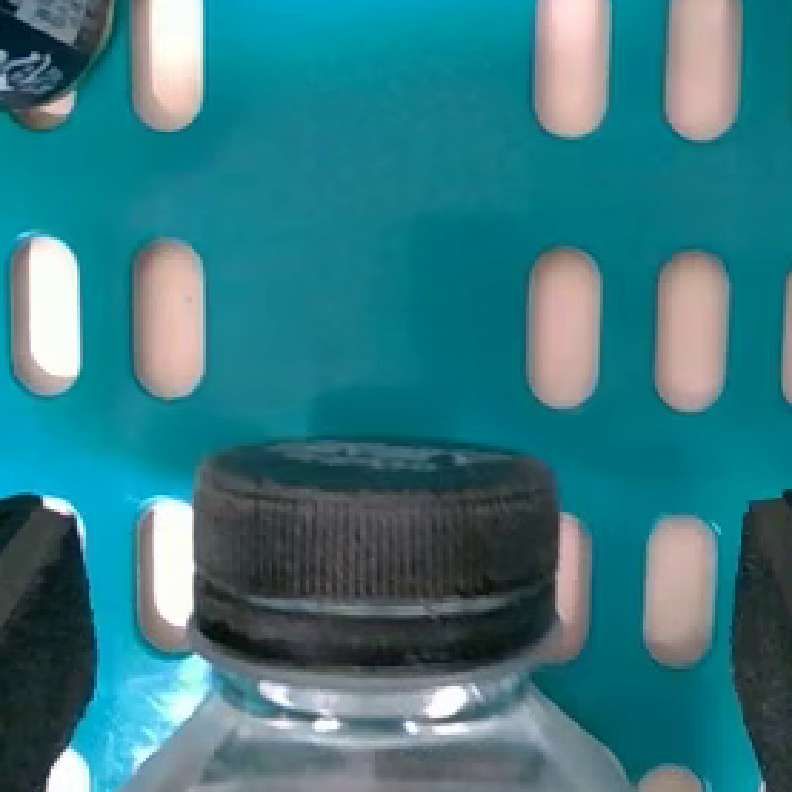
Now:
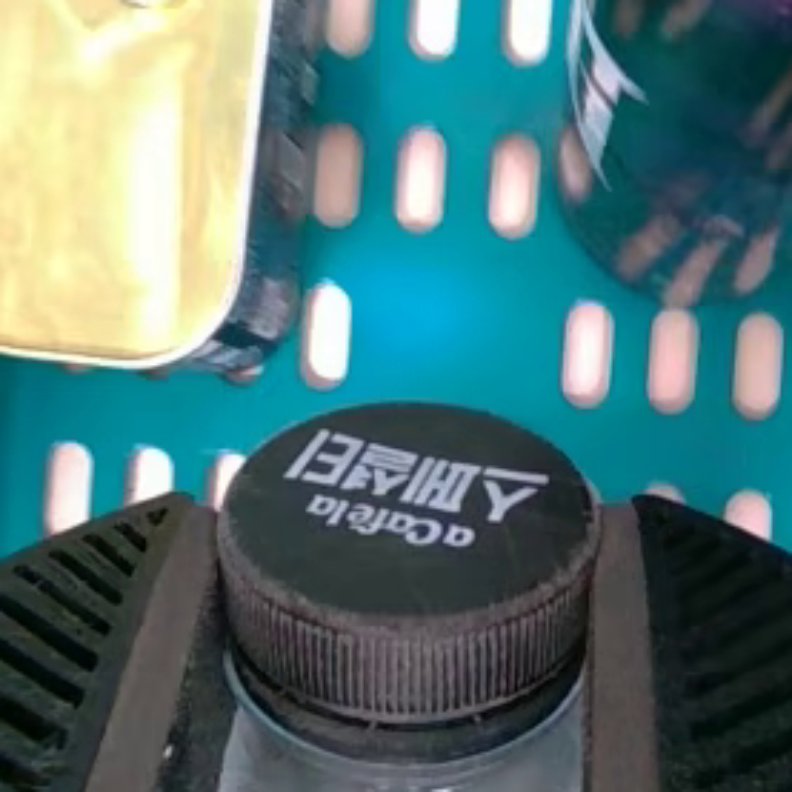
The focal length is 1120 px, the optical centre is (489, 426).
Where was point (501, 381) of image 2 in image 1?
[442, 104]
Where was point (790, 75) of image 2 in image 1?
out of view
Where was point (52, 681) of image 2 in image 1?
on the gripper
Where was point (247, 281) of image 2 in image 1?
out of view
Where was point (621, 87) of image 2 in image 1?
out of view
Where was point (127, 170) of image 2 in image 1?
out of view
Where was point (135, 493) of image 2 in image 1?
out of view
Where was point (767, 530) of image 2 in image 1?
out of view
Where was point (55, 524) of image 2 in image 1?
out of view
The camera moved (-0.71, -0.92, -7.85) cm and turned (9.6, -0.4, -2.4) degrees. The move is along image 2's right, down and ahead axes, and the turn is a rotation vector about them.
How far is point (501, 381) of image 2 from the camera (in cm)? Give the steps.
In image 1: (442, 104)
Lens distortion: small
Without the rotation = (442, 104) rotated by (-9.6, 0.4, 2.4) degrees = (460, 298)
Disparity in y = 298 - 381 = -83 px
Pixels from centre = 298 - 426 = -128 px
Depth = (focal length × move down - pixels from centre × move ahead) / disparity = (1120 × (-0.92) - (-128) × (-7.85)) / (-83) = (-1030.4 - 1004.8) / (-83) = -2035.2 / (-83) = 24.5 cm
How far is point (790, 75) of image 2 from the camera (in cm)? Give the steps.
In image 1: out of view, so can't triangulate
Depth ≈ 10.4 cm
